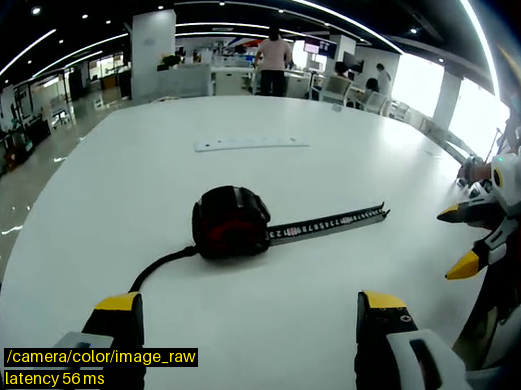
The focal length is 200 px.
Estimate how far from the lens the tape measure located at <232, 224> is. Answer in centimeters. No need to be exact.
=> 19 cm.
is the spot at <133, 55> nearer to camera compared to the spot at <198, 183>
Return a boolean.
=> False
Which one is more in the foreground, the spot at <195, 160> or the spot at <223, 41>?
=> Going with the spot at <195, 160>.
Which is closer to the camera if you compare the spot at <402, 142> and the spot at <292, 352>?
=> The spot at <292, 352>, it seems.
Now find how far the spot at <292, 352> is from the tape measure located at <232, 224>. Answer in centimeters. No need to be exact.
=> It comes to 15 cm.
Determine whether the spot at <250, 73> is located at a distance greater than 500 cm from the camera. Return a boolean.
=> False
